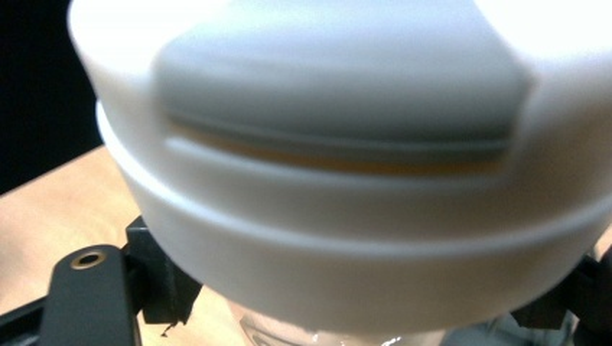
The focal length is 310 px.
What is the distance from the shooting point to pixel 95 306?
0.055m

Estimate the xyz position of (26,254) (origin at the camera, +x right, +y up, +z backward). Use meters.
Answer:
(-0.269, -0.079, -0.301)

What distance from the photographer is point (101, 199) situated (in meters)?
0.360

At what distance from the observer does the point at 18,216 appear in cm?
34.8

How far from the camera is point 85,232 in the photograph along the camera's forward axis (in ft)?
1.041

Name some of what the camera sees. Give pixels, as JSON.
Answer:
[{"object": "lid", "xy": [347, 144]}]

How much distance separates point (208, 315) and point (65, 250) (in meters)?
0.176

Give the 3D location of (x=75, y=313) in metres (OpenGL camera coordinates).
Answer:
(-0.039, -0.024, -0.053)

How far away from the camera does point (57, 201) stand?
0.365 meters

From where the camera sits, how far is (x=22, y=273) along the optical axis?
0.282 meters

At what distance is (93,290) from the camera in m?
0.058

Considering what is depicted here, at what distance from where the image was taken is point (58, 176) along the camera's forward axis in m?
0.407
